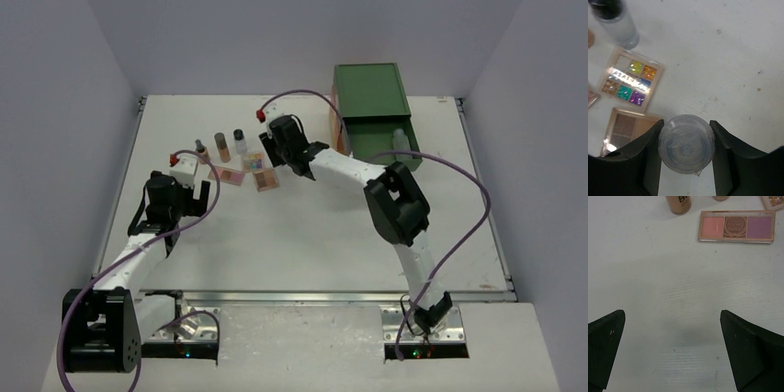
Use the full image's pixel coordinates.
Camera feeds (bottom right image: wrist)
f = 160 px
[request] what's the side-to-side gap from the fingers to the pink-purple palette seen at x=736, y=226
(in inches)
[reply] 3.6 inches right to line up with the pink-purple palette seen at x=736, y=226.
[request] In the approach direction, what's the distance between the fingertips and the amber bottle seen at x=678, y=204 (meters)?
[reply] Close to 0.172 meters.
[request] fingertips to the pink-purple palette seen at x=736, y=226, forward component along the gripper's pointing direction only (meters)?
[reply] 0.143 meters ahead.
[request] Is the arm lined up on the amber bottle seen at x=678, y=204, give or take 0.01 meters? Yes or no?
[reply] no
